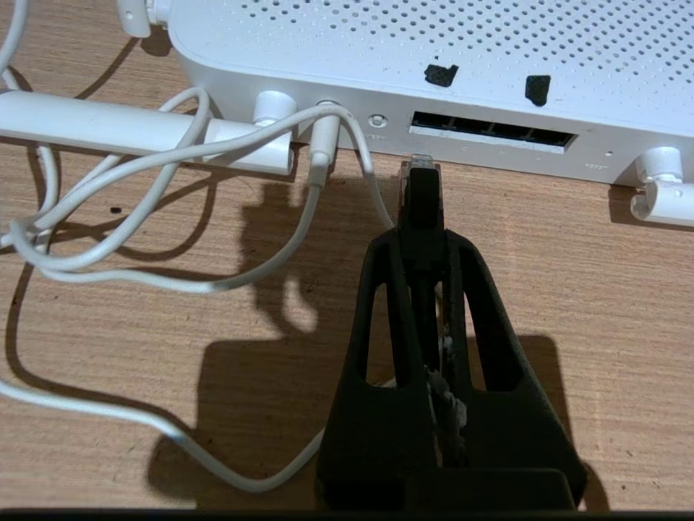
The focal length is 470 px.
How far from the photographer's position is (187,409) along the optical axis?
139 mm

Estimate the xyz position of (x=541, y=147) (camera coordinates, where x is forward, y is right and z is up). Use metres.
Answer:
(0.158, 0.068, 0.040)

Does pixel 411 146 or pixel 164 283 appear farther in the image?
pixel 411 146

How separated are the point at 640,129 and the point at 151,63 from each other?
175 mm

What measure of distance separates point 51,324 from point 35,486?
4.5 cm

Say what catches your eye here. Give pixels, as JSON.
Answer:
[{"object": "ethernet cable", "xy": [421, 162]}]

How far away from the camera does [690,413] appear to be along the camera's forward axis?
144 millimetres

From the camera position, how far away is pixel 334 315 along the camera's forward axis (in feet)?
0.493

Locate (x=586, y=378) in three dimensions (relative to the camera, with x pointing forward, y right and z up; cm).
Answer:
(14.8, 8.0, -3.9)

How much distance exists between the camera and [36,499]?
13.0cm

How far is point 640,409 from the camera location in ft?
0.472

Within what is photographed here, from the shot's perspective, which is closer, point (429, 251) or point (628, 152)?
point (429, 251)

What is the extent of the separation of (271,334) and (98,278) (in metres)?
0.053

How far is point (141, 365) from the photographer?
14.3 cm

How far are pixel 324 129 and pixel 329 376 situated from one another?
0.249ft

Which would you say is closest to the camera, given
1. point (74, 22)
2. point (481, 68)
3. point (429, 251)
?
point (429, 251)

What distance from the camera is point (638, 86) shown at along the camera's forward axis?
0.143 metres

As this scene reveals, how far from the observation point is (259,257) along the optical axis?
157mm
